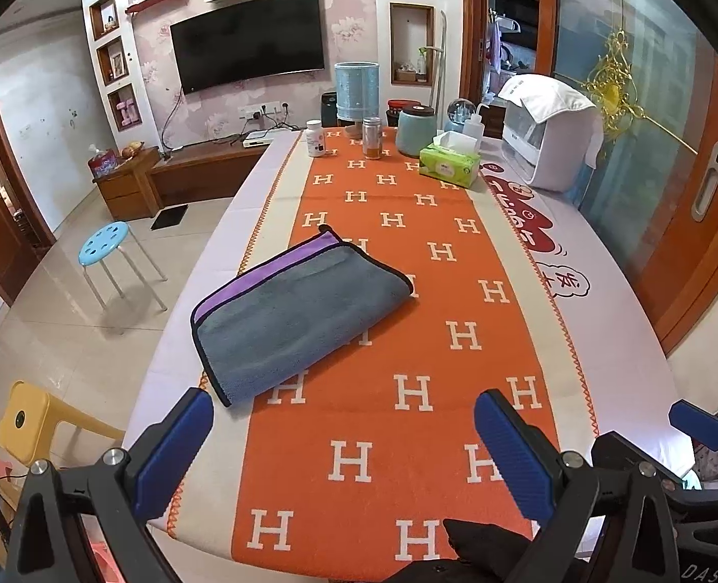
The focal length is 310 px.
> Assess if the green tissue pack at [450, 165] is at a larger distance from the camera than the towel at [292, 315].
Yes.
> How far from the camera would you say the teal canister at [416, 131] is? A rough figure will do. Reply in plain English.
That's 74 cm.
> Is the small jar at [371, 137] less than 100 cm away from where the picture was taken?
Yes.
> What's the distance from my viewpoint to the white pill bottle at [315, 138]? A rough figure will do. Reply in plain English.
Looks like 77 cm.
